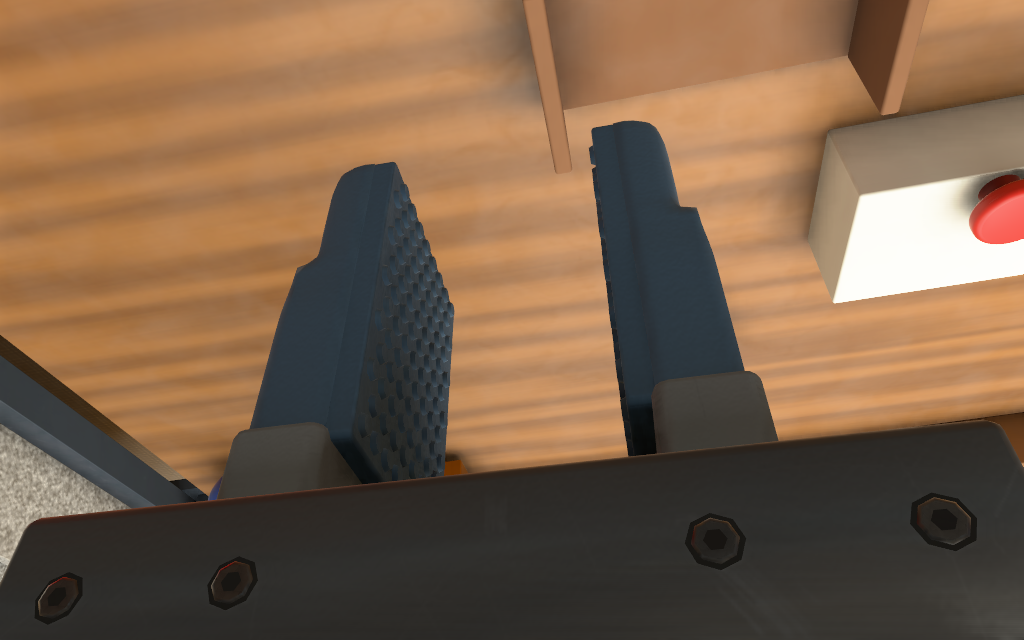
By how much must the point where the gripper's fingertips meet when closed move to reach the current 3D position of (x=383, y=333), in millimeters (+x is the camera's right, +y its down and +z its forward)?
(-18, 18, -30)

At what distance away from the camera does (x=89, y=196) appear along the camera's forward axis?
1.648 ft

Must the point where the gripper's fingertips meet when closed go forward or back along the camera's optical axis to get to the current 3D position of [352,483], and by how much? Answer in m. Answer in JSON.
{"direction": "back", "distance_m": 0.040}

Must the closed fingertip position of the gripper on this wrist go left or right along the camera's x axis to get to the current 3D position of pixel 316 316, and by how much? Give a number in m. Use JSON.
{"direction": "left", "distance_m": 0.026}

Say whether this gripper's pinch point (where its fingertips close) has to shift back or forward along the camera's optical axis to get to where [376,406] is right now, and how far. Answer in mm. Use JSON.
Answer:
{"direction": "back", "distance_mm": 38}

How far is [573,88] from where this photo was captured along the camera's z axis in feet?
1.458

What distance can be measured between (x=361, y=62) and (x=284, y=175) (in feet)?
0.349

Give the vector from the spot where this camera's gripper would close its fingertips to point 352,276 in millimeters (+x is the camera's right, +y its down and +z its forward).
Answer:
(-22, 10, -29)

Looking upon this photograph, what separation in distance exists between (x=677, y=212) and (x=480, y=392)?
640 mm

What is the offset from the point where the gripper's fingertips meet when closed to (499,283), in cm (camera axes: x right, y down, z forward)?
(-1.1, -1.4, 46.8)

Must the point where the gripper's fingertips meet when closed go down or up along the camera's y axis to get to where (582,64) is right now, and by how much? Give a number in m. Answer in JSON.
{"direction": "up", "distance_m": 0.134}

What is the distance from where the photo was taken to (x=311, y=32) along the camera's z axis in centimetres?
41.5

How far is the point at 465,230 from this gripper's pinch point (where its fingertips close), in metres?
0.422

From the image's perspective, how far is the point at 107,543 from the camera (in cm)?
7.3

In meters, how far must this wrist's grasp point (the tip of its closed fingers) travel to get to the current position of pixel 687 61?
0.348

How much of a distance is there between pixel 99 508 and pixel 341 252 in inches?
64.44

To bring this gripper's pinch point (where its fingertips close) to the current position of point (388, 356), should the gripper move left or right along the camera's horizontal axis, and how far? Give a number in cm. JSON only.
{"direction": "left", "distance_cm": 1.7}

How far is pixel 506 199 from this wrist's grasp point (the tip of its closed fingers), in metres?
0.401

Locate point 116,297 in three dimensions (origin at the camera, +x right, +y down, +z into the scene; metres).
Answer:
(-0.316, -0.018, 0.587)

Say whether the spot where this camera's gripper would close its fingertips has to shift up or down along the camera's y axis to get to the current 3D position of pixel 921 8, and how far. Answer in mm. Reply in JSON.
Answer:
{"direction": "up", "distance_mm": 133}
